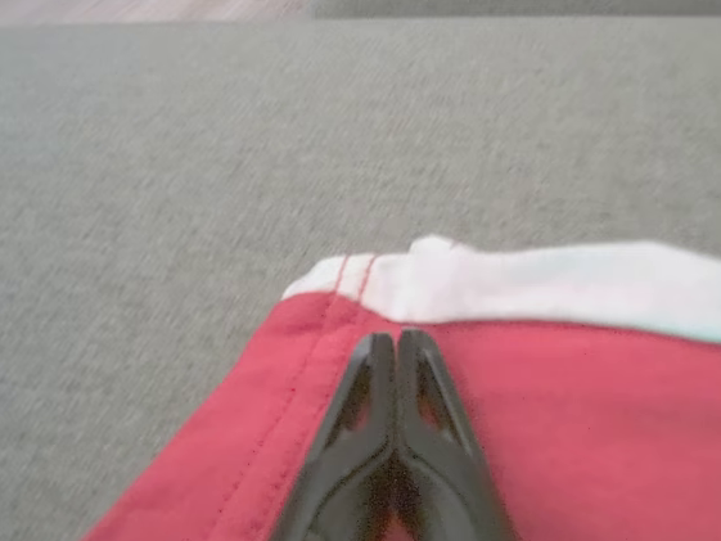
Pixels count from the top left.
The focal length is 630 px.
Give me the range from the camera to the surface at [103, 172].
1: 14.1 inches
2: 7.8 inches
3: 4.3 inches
2
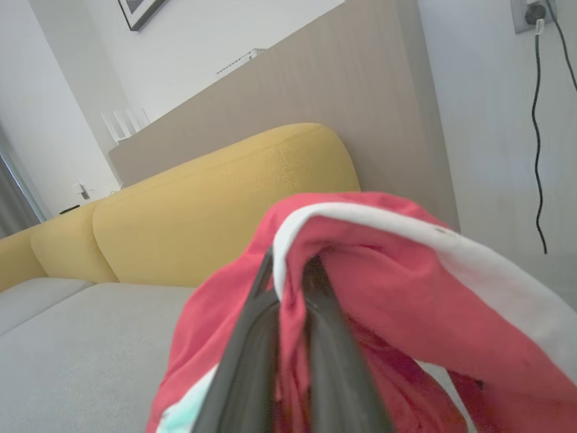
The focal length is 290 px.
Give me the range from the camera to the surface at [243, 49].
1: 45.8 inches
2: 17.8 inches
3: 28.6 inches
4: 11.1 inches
1
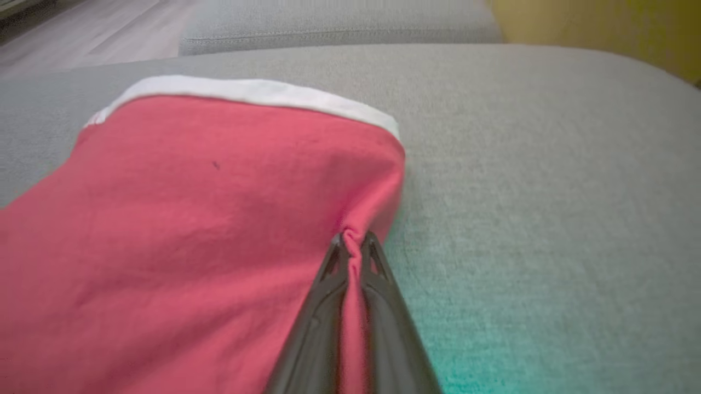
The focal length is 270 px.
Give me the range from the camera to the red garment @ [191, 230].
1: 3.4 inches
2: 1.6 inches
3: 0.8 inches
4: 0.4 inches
1
